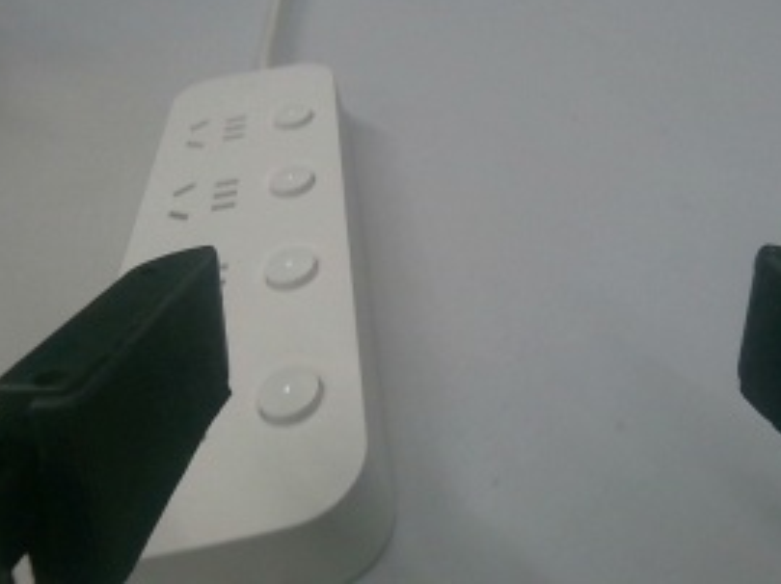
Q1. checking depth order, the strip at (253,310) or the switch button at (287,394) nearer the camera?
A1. The switch button.

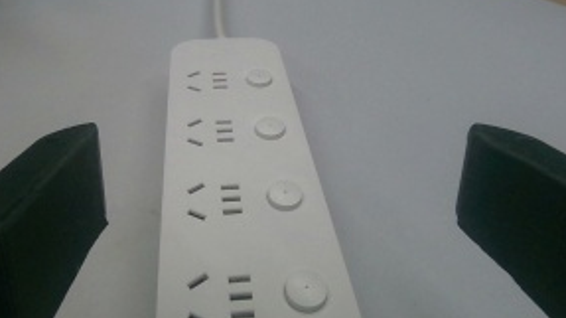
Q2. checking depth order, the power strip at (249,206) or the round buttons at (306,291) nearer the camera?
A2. The round buttons.

